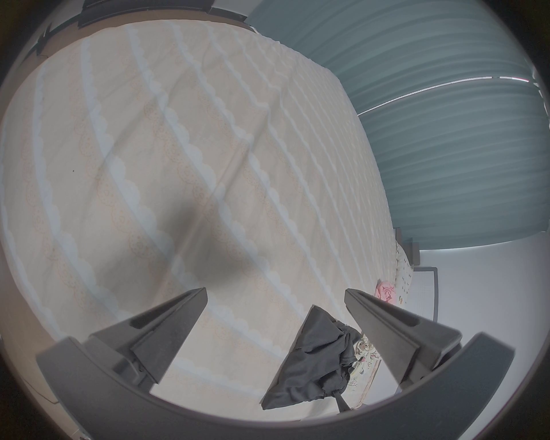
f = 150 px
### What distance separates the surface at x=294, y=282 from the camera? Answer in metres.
roughly 0.224 metres

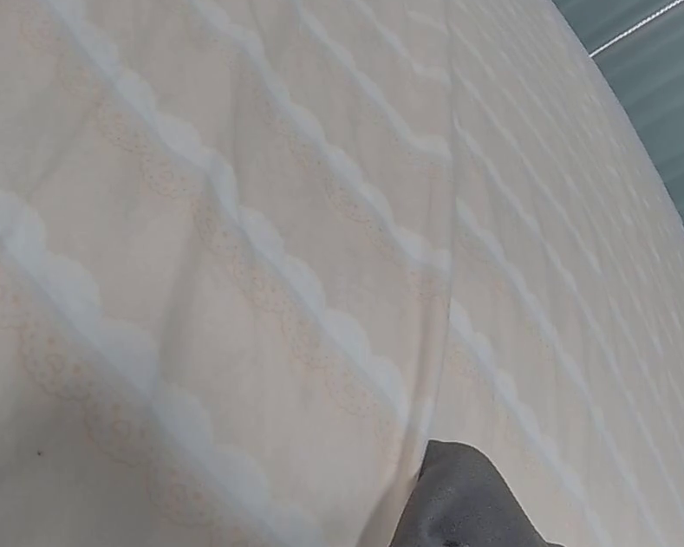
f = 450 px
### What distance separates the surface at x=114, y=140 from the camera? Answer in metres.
roughly 0.163 metres

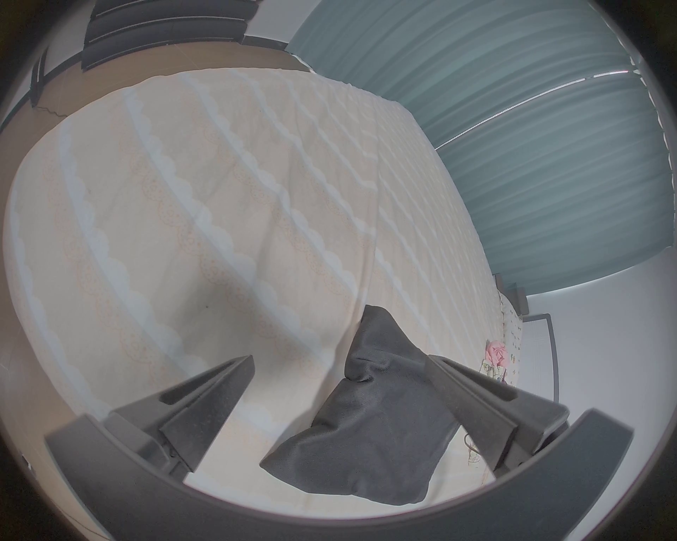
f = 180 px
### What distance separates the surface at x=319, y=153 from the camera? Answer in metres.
roughly 0.227 metres

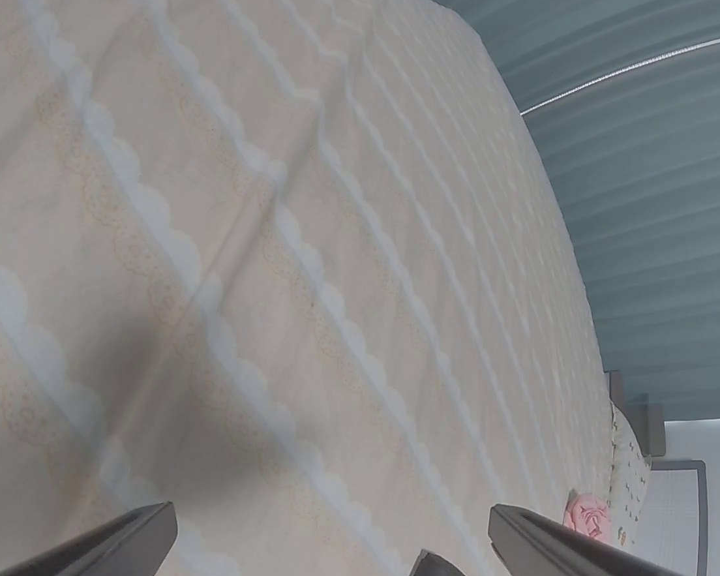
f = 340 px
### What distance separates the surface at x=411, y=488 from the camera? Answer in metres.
roughly 0.226 metres

